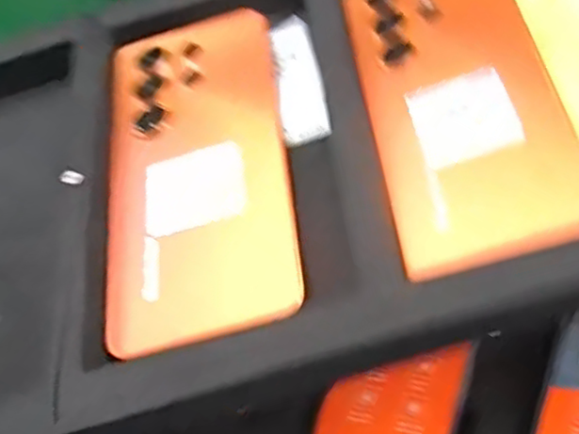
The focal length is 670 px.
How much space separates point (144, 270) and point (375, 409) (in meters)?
0.167

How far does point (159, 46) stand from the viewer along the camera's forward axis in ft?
1.153

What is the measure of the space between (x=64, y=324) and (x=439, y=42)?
0.193m

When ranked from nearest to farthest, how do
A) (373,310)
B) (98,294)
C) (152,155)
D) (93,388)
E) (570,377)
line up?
(373,310) < (93,388) < (98,294) < (152,155) < (570,377)

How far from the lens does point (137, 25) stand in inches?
14.08

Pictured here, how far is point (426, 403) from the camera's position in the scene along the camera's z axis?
0.372 m

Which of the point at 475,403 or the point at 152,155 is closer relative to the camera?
the point at 152,155

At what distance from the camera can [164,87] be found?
1.096 ft

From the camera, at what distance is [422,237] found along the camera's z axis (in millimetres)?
245

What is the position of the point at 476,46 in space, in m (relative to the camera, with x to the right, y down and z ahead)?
(0.084, -0.076, 0.286)

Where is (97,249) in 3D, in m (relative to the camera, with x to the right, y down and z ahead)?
(-0.074, 0.013, 0.290)

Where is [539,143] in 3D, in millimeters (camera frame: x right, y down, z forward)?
(98, -29, 247)

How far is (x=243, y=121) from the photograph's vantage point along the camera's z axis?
0.312 meters

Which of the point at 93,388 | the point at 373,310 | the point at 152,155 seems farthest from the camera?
the point at 152,155

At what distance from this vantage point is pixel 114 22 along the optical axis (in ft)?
1.183

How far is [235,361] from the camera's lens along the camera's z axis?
23.7 cm

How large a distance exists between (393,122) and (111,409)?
0.151 metres

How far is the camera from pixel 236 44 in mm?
343

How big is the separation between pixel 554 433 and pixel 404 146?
0.613ft

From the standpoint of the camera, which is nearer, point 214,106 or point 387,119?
point 387,119

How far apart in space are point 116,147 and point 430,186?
0.148m

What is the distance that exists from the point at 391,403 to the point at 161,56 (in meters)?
0.222

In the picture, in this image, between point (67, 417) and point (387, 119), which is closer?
point (67, 417)
